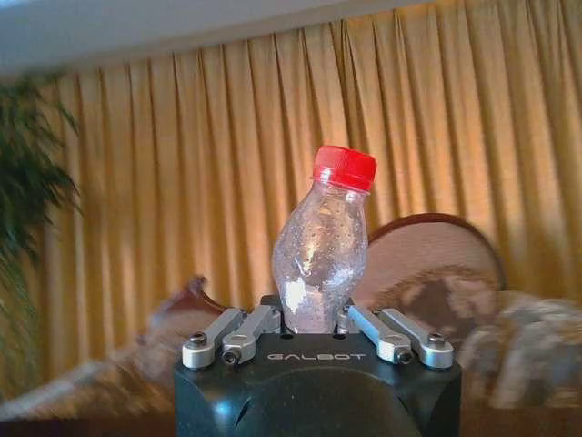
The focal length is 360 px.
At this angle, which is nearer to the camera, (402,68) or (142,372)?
(142,372)

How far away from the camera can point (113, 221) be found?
2.397 metres

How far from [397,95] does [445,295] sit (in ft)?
4.516

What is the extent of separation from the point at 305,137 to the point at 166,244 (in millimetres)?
1129

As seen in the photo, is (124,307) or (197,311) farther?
(124,307)

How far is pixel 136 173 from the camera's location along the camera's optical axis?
238.6cm

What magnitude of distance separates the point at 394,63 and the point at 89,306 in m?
2.535

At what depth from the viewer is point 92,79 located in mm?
2470

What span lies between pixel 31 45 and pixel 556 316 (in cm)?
282.2

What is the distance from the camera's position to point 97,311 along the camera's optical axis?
2.373 meters

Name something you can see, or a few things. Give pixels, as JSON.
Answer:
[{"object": "bottle", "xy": [320, 250]}]

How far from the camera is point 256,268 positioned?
2.224m

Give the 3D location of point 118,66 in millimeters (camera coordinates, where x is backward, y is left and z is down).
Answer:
(-2446, 1171, -1072)

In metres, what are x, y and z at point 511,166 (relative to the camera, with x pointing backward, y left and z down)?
(-2.043, -1.295, -0.315)

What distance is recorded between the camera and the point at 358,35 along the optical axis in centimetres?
221.7

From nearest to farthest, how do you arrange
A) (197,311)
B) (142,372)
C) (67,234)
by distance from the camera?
(142,372)
(197,311)
(67,234)

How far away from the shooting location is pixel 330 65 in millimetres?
2201

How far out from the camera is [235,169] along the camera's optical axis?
2.277 meters
